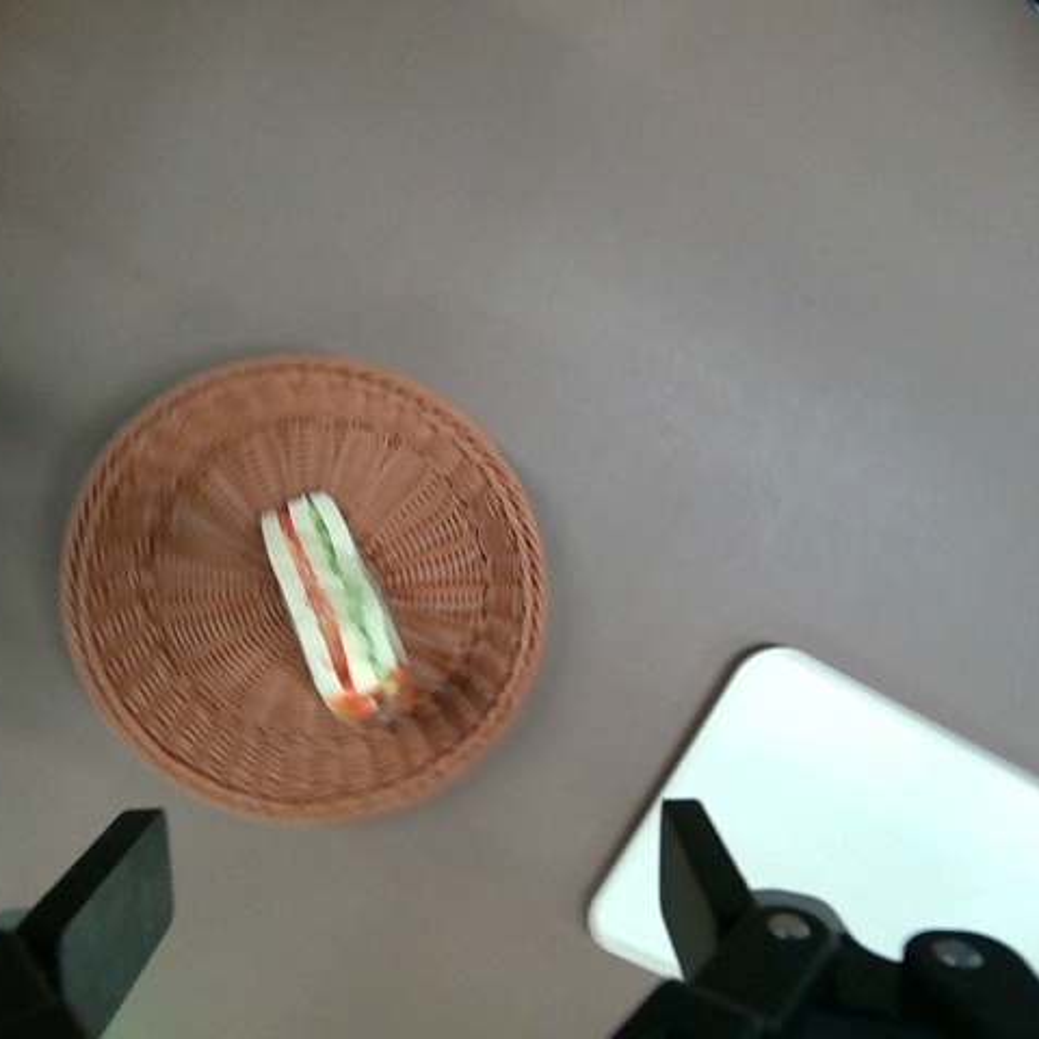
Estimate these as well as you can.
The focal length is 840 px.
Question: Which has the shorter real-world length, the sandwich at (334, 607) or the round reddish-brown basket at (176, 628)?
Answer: The sandwich

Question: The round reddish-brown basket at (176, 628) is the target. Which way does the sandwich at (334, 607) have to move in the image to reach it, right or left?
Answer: Left

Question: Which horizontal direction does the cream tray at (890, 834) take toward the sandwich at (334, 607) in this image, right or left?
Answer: Left

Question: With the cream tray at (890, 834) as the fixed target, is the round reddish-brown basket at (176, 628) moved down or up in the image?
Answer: Down

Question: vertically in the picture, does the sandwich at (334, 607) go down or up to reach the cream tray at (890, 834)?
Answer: Down

